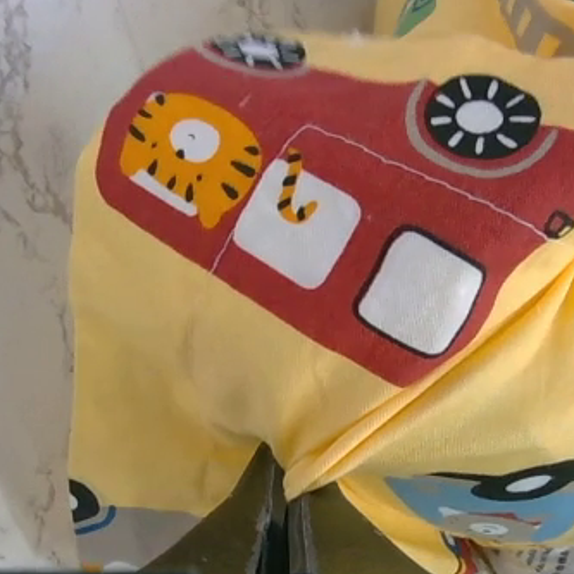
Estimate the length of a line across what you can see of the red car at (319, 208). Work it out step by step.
Real size ≈ 4.9 cm
Edge pixels: (258, 302), (401, 84)
Apparent size = √((401 − 258)² + (302 − 84)²) = 261 px
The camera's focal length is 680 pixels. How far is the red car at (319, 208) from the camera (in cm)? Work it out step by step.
Distance = focal length × real size / apparent size = 680 × 4.9 / 261 = 12.8 cm
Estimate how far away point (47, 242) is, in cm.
23.1
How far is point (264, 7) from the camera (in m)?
0.343
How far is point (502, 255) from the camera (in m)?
0.115
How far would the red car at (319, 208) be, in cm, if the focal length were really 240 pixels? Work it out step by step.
Distance = focal length × real size / apparent size = 240 × 4.9 / 261 = 4.5 cm
